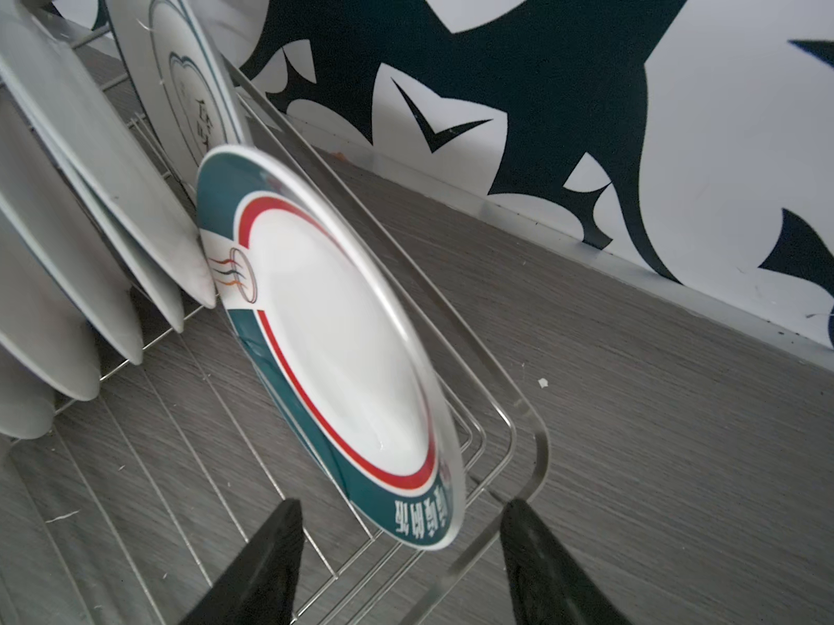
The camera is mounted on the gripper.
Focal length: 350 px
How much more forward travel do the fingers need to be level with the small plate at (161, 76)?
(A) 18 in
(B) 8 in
B
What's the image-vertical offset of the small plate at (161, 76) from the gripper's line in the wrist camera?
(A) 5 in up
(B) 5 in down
A
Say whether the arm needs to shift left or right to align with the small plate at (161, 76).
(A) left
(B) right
A
